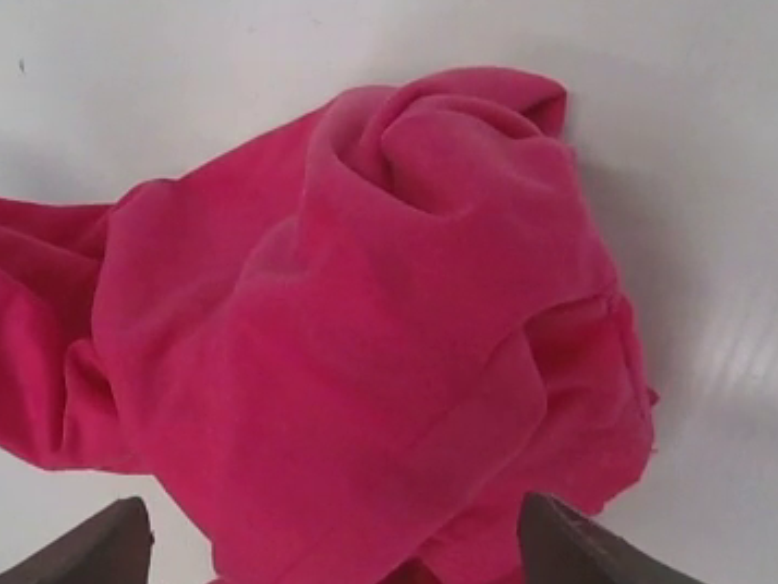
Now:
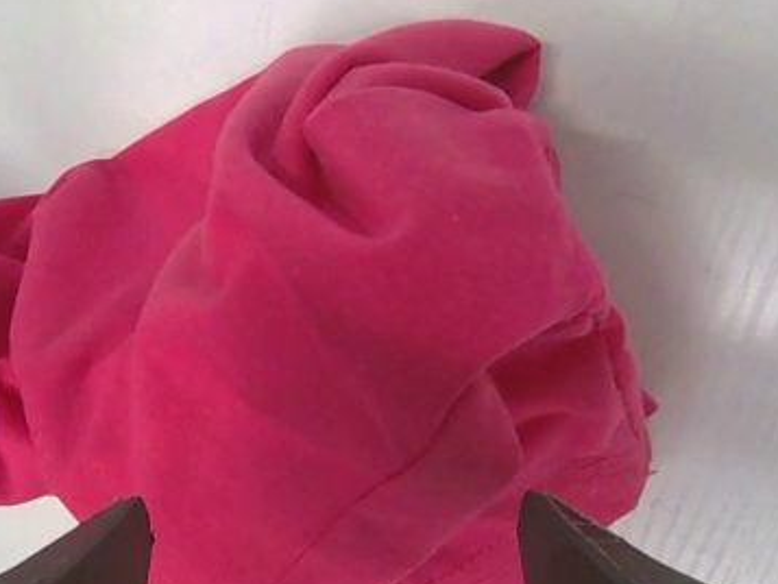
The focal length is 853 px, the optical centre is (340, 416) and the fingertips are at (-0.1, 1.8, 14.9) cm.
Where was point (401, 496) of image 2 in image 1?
[449, 445]
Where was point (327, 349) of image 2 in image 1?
[399, 317]
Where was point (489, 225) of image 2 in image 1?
[535, 219]
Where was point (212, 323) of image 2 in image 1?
[297, 298]
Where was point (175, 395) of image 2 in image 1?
[257, 362]
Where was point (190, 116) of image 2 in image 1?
[255, 143]
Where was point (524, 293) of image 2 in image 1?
[555, 265]
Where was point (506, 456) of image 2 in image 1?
[535, 406]
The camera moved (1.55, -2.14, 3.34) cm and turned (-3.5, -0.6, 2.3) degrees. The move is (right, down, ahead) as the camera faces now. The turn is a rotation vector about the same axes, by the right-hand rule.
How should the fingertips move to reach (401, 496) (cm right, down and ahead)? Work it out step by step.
Match in image 1: (449, 445)
Lens distortion: small
With the camera's turn undone = (449, 445) rotated by (3.5, 0.6, -2.3) degrees = (458, 388)
Disparity in y = 388 - 496 = -108 px
Pixels from centre = 388 - 416 = -28 px
Depth = (focal length · move down - pixels from centre · move ahead) / disparity = (853 · (-2.14) - (-28) · 3.34) / (-108) = (-1825.42 - (-93.52)) / (-108) = -1731.9 / (-108) = 16.0 cm
Right of the camera = (x - centre x) · depth / focal length = (401 - 340) · 16.0 / 853 = 1.1 cm
Down from the camera = (y - centre y) · depth / focal length = (496 - 416) · 16.0 / 853 = 1.5 cm
Offset = (right, down, depth) - fingertips = (1.1, 1.5, 16.0) - (-0.1, 1.8, 14.9) = (1.2, -0.3, 1.1) cm
If I closed now, would that point be between the fingertips? maybe
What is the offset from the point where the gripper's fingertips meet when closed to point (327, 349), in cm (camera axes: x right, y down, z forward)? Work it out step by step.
Match in image 1: (399, 317)
Lens distortion: small
With the camera's turn undone = (399, 317) rotated by (3.5, 0.6, -2.3) degrees = (403, 261)
Disparity in y = 261 - 349 = -88 px
Pixels from centre = 261 - 416 = -155 px
Depth = (focal length · move down - pixels from centre · move ahead) / disparity = (853 · (-2.14) - (-155) · 3.34) / (-88) = (-1825.42 - (-517.7)) / (-88) = -1307.72 / (-88) = 14.9 cm
Right of the camera = (x - centre x) · depth / focal length = (327 - 340) · 14.9 / 853 = -0.2 cm
Down from the camera = (y - centre y) · depth / focal length = (349 - 416) · 14.9 / 853 = -1.2 cm
Offset = (right, down, depth) - fingertips = (-0.2, -1.2, 14.9) - (-0.1, 1.8, 14.9) = (-0.1, -3.0, 0.0) cm
If I closed now, would that point be between the fingertips? no
